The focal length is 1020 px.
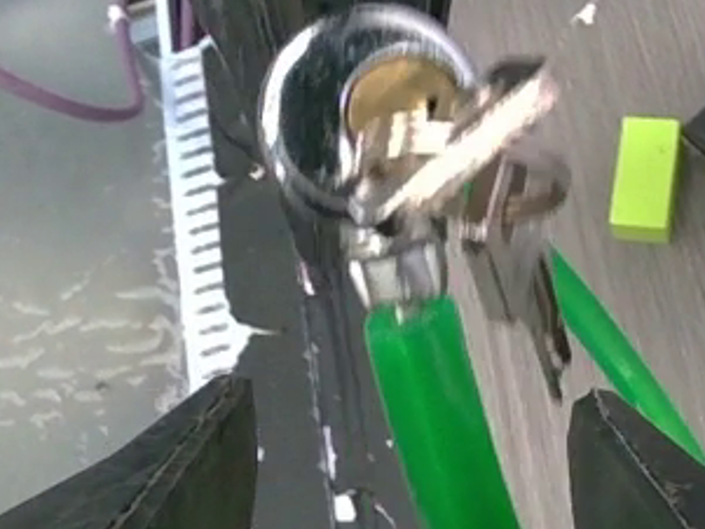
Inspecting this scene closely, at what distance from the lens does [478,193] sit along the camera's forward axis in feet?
0.27

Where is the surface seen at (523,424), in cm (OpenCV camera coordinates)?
(7.7, 7.2, 44.8)

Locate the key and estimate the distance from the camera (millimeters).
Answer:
(467, 146), 80 millimeters

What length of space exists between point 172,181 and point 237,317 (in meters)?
0.09

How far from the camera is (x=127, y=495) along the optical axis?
0.315 ft

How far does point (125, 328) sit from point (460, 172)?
0.47 m

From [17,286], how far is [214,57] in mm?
166

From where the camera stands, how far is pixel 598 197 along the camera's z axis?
1.517 ft

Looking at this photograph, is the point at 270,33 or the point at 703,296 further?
the point at 703,296

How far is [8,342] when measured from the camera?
56.2 cm

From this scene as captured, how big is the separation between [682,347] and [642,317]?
0.02 meters

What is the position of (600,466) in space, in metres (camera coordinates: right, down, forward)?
(0.029, 0.023, 0.115)

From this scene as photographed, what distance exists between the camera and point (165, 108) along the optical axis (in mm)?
565

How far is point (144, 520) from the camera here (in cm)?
9.0

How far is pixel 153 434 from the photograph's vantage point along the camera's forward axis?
11.5 cm

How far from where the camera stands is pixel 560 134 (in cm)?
47.8

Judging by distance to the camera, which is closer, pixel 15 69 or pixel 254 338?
pixel 254 338
